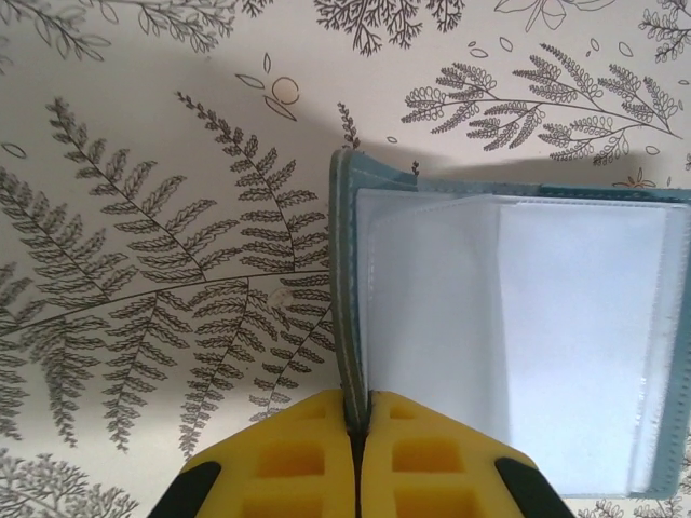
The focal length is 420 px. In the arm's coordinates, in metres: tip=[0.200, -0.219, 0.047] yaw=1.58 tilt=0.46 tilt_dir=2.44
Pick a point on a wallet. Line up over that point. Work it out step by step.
Wallet: pixel (524, 310)
Going straight down, the gripper lands at: (320, 360)
Gap right in the picture ≈ 0.062 m
Gap up in the picture ≈ 0.013 m
Picture right, in the arm's axes = (cos(yaw), sin(yaw)) = (cos(1.58), sin(1.58)) = (-0.009, 1.000)
Picture up, in the arm's axes = (-sin(yaw), cos(yaw)) = (-1.000, -0.009)
Move = gap right × picture right + gap up × picture up = 0.062 × (-0.009, 1.000) + 0.013 × (-1.000, -0.009) = (-0.014, 0.062) m
New position = tip + move = (0.200, -0.219) + (-0.014, 0.062) = (0.186, -0.157) m
Distance to move = √((-0.014)² + 0.062²) = 0.064 m
Lined up before moving (within 0.02 m)? 0.064 ≥ 0.02, so no
